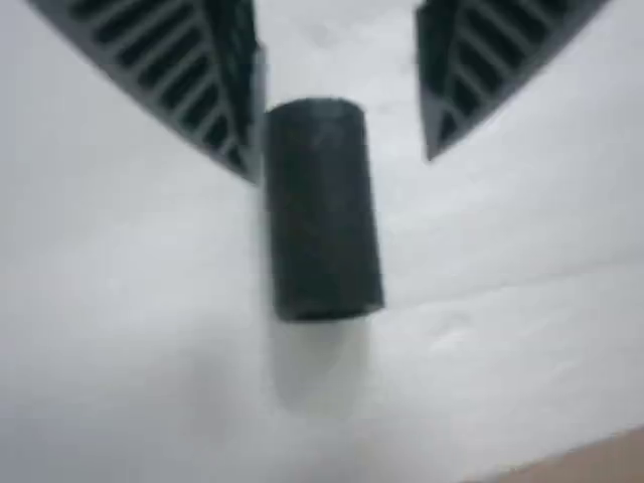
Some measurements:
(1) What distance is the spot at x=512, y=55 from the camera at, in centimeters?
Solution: 7.1 centimeters.
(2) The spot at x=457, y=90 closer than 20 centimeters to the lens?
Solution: Yes.
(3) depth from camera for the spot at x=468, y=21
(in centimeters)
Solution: 7.1 centimeters.
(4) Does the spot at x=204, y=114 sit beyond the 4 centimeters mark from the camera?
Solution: Yes.
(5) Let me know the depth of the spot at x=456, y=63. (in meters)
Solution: 0.078 meters.
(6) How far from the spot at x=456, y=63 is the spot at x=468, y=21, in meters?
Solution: 0.008 meters.
